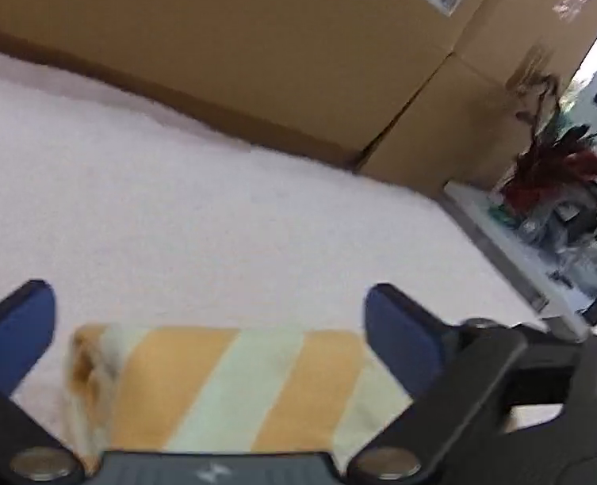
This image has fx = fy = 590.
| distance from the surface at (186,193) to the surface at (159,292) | 0.103 m |
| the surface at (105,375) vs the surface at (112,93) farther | The surface at (112,93) |
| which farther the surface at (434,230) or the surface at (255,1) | The surface at (434,230) |
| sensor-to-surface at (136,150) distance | 0.372 m |
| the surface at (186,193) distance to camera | 0.370 m |
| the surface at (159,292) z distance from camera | 0.283 m |
